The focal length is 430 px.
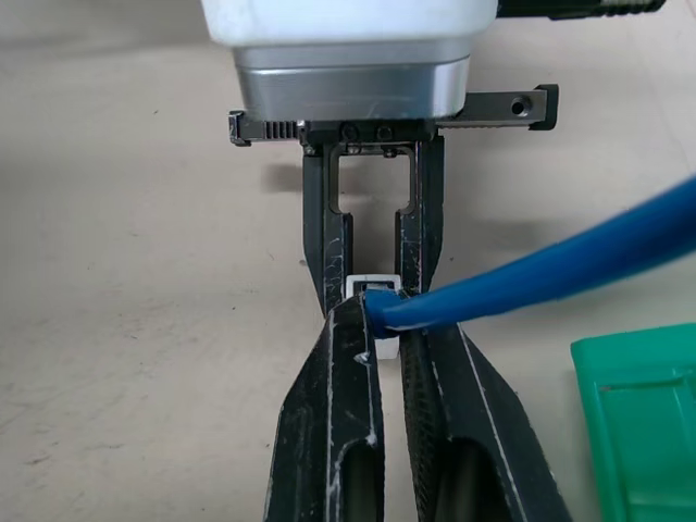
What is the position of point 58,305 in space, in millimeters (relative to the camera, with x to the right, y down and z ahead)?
(-106, 17, 159)

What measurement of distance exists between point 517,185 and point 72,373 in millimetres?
188

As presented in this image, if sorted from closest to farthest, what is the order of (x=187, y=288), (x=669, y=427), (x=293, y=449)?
(x=293, y=449) < (x=669, y=427) < (x=187, y=288)

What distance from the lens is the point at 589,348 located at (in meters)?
0.13

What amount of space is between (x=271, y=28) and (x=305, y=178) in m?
0.07

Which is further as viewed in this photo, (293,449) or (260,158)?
(260,158)

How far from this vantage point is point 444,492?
0.06 meters

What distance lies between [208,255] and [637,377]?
149 mm

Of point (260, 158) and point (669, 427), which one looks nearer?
point (669, 427)

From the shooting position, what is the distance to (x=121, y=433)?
5.68 inches

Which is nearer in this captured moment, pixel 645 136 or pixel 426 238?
pixel 426 238

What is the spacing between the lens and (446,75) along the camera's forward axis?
7.6 centimetres

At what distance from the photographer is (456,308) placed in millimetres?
70

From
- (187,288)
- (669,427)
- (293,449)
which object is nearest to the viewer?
(293,449)

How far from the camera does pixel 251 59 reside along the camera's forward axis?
74mm

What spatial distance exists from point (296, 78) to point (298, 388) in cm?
5.3

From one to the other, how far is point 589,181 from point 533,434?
0.16 metres

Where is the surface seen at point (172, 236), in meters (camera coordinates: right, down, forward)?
(-0.067, -0.010, 0.170)

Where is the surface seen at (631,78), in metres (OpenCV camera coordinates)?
(0.144, -0.091, 0.211)

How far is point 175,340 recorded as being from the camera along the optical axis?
0.514ft

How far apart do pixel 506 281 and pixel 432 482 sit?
3.3 cm

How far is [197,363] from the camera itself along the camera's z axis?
15.4 cm

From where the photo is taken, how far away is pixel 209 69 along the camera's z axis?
0.20m
